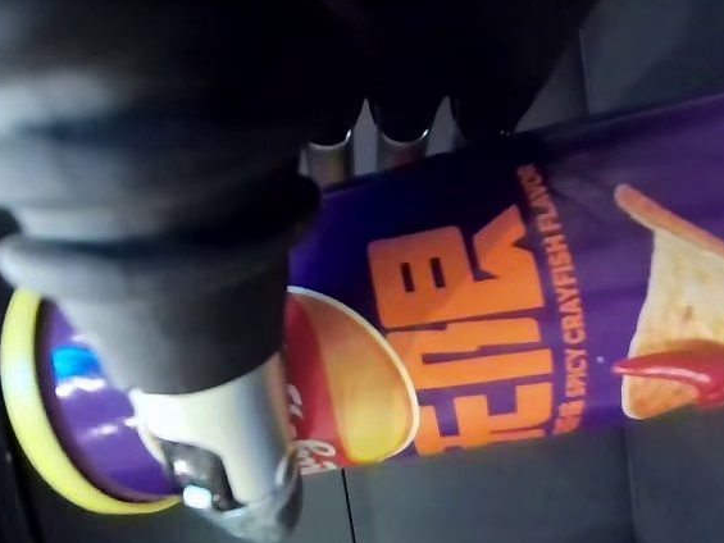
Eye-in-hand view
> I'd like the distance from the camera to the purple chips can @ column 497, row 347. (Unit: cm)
8.0 centimeters from the camera.
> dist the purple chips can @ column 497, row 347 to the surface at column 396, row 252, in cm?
They're about 2.8 centimeters apart.
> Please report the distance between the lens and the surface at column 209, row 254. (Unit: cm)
That's 4.9 centimeters.
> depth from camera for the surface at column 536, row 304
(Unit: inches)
Roughly 3.1 inches.
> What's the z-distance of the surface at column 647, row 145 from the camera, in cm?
Close to 8.4 centimeters.
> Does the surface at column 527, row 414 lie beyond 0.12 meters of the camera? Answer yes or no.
no
